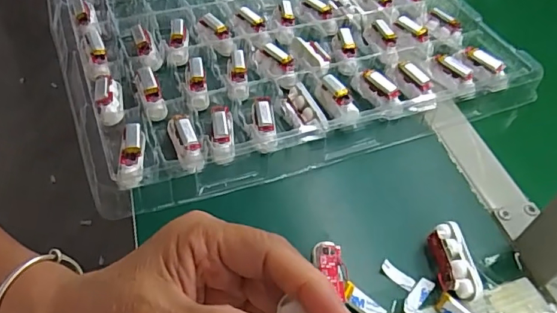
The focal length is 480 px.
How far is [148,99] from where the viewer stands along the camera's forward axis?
0.445 meters

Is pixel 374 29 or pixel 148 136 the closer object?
pixel 148 136

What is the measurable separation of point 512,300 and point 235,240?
27.4 centimetres

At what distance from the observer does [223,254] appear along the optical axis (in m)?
0.208

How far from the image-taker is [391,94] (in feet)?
1.598

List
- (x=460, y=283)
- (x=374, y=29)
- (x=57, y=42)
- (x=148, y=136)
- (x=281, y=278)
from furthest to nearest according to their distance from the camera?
(x=374, y=29), (x=57, y=42), (x=148, y=136), (x=460, y=283), (x=281, y=278)

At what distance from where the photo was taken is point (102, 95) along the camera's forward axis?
1.407 feet

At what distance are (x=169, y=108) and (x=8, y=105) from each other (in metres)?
1.236

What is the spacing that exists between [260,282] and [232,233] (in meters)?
0.025

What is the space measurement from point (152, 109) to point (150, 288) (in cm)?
27.3

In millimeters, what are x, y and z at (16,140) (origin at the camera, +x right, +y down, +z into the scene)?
(-824, -47, 1426)

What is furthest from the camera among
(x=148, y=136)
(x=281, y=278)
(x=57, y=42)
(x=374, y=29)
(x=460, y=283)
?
(x=374, y=29)

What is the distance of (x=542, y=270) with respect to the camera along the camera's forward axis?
396mm

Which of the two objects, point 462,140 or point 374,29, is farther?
point 374,29

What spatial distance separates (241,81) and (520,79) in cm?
28.8

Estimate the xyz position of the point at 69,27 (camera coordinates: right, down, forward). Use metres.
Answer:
(-0.222, -0.137, 0.480)

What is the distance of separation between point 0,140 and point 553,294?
1489mm

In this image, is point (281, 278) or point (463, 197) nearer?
point (281, 278)

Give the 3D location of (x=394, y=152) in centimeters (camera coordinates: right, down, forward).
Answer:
(10.8, -0.5, 47.3)

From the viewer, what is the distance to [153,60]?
49.1 cm

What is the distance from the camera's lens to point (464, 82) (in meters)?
0.518

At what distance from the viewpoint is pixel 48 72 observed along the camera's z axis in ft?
4.730

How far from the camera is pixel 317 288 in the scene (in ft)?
0.630
